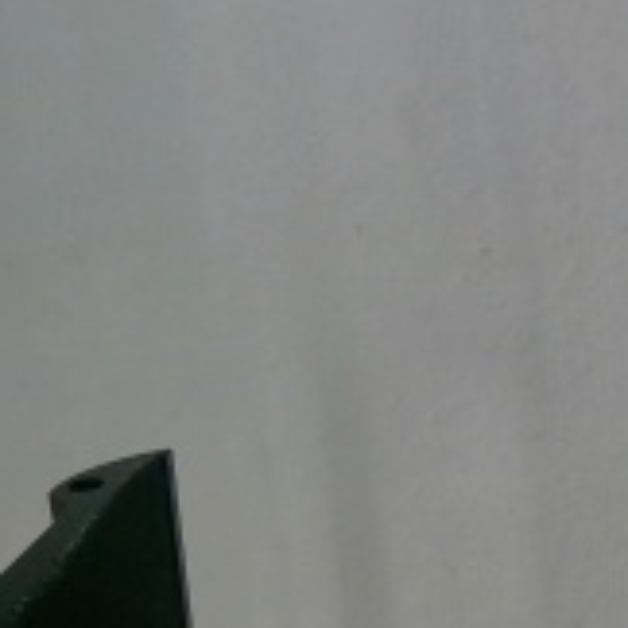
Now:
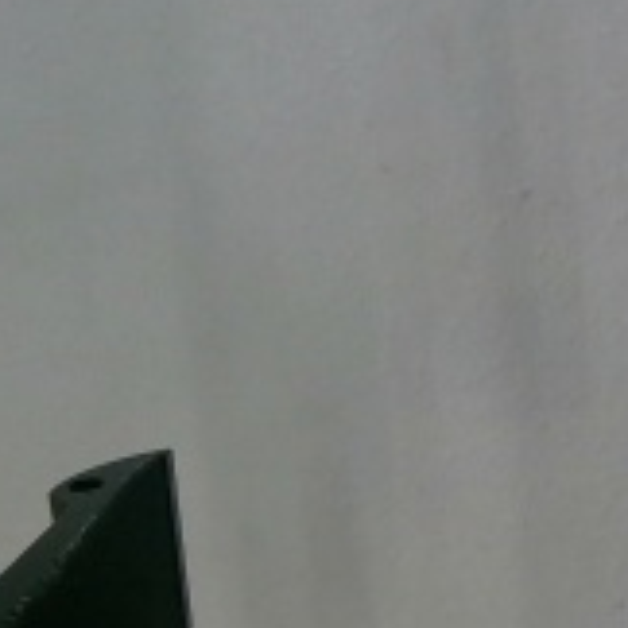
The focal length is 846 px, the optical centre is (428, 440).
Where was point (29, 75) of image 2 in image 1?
[45, 150]
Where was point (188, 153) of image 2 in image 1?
[184, 216]
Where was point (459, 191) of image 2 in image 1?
[426, 248]
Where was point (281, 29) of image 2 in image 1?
[266, 108]
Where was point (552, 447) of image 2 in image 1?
[513, 477]
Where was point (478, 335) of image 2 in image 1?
[444, 376]
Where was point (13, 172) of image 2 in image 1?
[29, 234]
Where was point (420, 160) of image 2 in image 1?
[391, 221]
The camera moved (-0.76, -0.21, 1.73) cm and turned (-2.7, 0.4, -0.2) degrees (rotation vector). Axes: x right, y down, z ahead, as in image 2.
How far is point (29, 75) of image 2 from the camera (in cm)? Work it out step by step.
Match in image 1: (45, 150)
Lens distortion: small
With the camera's turn undone = (45, 150) rotated by (2.7, -0.4, 0.2) degrees = (32, 102)
Parallax in y = 102 − 75 = 27 px
Pixels from centre = 102 − 440 = -338 px
Depth = (focal length × move down − pixels from centre × move ahead) ÷ parallax = (846 × (-0.21) − (-338) × 1.73) ÷ 27 = (-177.66 − (-584.74)) ÷ 27 = 407.08 ÷ 27 = 15.1 cm
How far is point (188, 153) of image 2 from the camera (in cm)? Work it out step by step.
Match in image 1: (184, 216)
Lens distortion: small
With the camera's turn undone = (184, 216) rotated by (2.7, -0.4, 0.2) degrees = (175, 171)
Parallax in y = 171 − 153 = 18 px
Pixels from centre = 171 − 440 = -269 px
Depth = (focal length × move down − pixels from centre × move ahead) ÷ parallax = (846 × (-0.21) − (-269) × 1.73) ÷ 18 = (-177.66 − (-465.37)) ÷ 18 = 287.71 ÷ 18 = 16.0 cm
